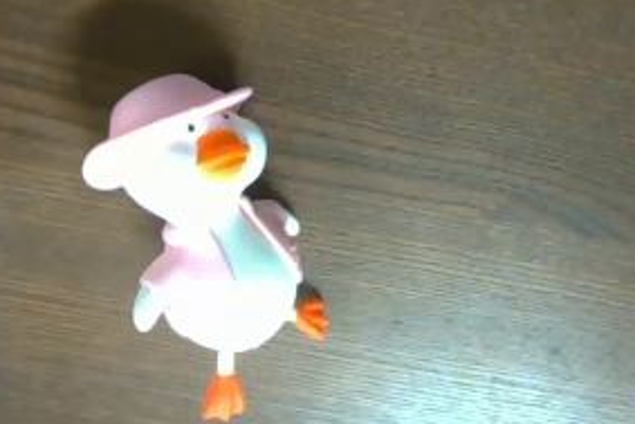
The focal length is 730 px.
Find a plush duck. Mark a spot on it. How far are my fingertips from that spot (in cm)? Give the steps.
Where the fingertips would meet: at (324, 374), depth ~ 9.5 cm
Plush duck: at (180, 155), depth ~ 24.9 cm
Forward = object depth - fingertip depth = 24.9 - 9.5 = 15.4 cm
Right of the fingertips ~ -4.9 cm
Down from the fingertips ~ -1.8 cm
Total distance = sqrt(forward**2 + right**2 + down**2) = sqrt(15.4**2 + (-4.9)**2 + (-1.8)**2) = 16.3 cm
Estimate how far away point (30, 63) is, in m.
0.290
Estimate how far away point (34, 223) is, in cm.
29.8
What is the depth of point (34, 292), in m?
0.301
